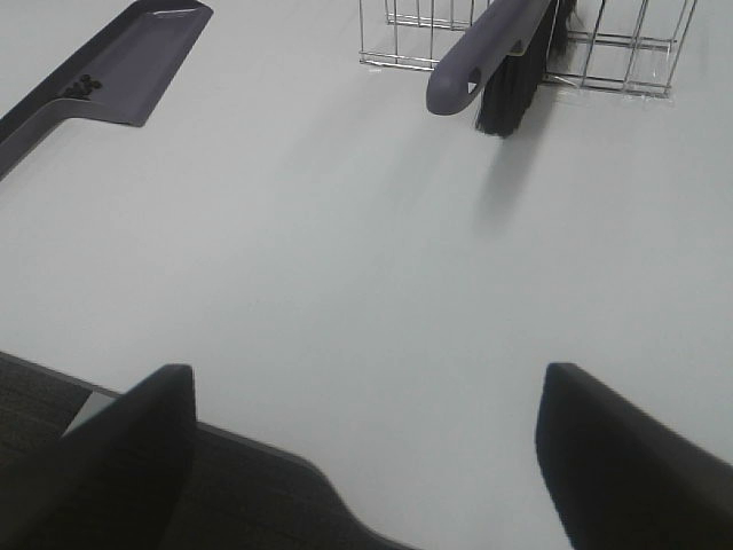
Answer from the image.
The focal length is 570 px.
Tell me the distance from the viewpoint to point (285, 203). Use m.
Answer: 0.476 m
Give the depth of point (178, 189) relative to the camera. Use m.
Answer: 0.497 m
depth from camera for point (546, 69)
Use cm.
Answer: 56.3 cm
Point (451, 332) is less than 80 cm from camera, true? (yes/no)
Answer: yes
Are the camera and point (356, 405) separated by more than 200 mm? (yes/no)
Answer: yes
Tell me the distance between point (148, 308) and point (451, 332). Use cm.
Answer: 21.9 cm
